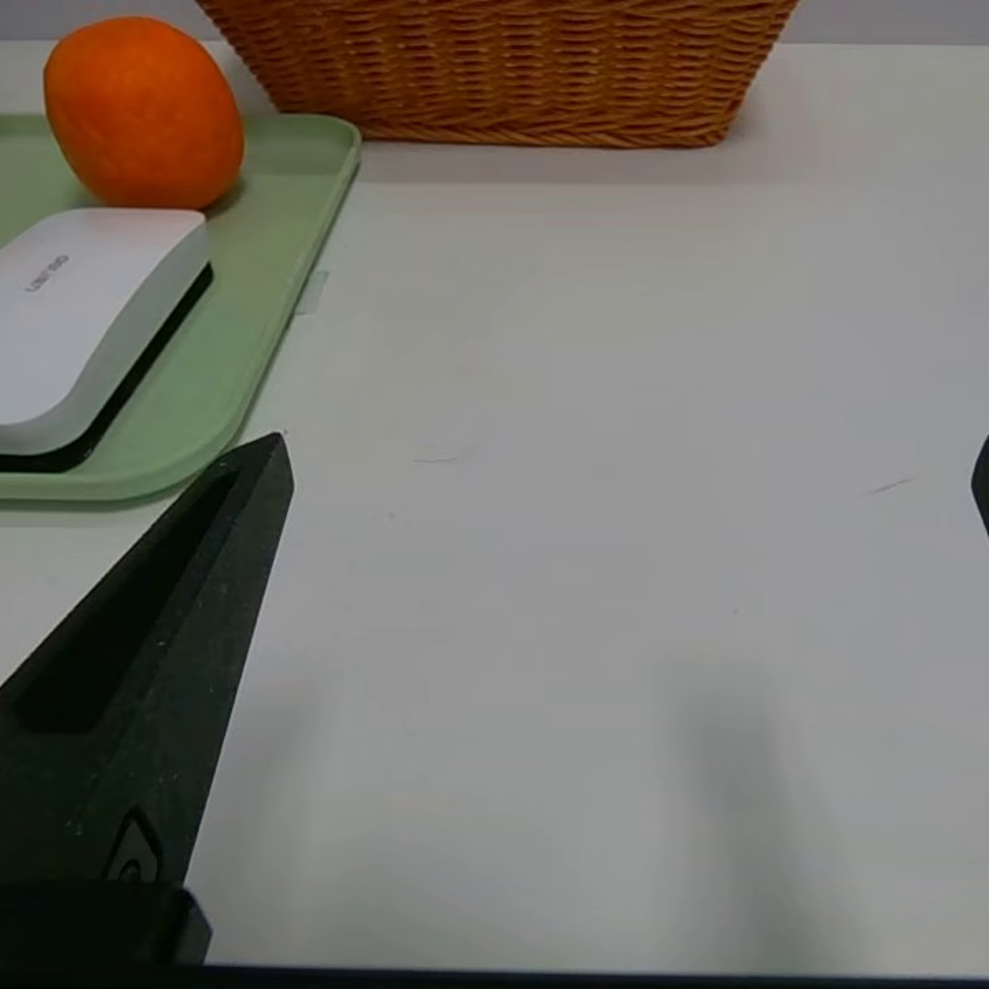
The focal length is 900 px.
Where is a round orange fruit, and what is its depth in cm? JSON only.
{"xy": [139, 98], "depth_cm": 32.7}
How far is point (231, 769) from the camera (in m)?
0.191
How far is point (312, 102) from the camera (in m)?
0.432
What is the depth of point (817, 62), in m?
0.547
